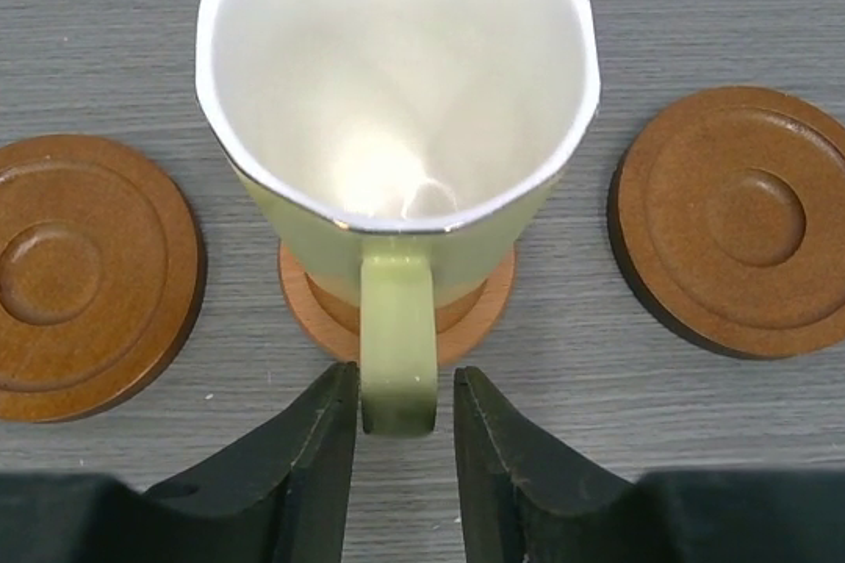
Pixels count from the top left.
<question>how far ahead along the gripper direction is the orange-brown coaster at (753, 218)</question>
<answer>The orange-brown coaster at (753, 218): 0.096 metres.</answer>
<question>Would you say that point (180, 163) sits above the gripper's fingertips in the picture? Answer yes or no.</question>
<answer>Yes.</answer>
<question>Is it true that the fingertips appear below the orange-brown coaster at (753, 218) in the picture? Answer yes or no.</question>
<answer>Yes.</answer>
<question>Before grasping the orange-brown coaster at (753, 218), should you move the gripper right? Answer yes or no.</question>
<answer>Yes</answer>
